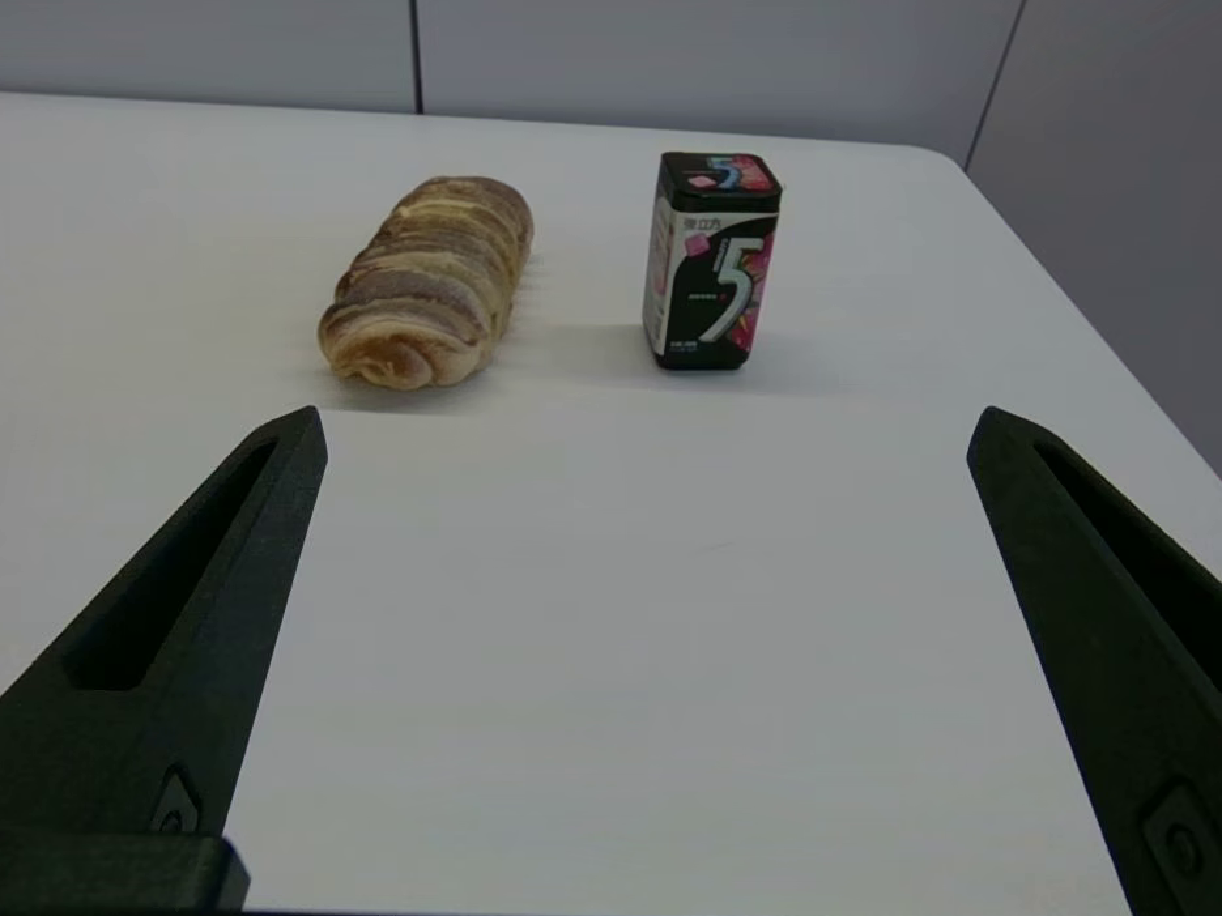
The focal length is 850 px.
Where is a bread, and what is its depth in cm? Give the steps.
Pixel: (416, 316)
Opposite edges: (363, 252), (508, 318)
Span in pixels = √((508 − 363)² + (318 − 252)²) = 159 px
Actual span ≈ 6.4 cm
Distance from the camera = focal length × actual span / span in pixels = 850 × 6.4 / 159 = 34.2 cm
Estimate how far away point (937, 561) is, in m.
0.28
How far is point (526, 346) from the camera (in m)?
0.38
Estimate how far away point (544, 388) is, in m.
0.35
